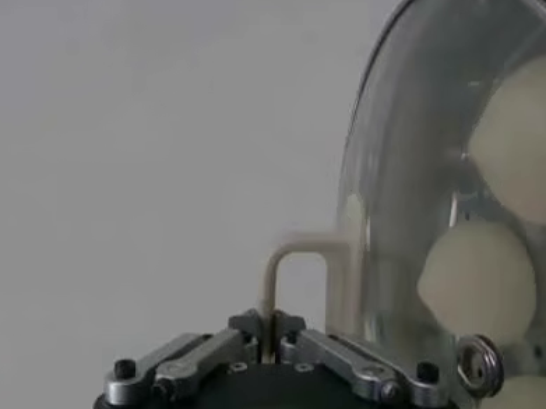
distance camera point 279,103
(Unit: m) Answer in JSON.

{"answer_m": 0.522}

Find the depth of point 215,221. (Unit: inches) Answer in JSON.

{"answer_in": 20.5}

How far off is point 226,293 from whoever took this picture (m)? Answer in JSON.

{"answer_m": 0.527}

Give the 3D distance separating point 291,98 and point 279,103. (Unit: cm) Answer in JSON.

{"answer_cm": 1.4}

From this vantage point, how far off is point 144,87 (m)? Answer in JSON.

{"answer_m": 0.507}

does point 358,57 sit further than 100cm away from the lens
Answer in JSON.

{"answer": false}

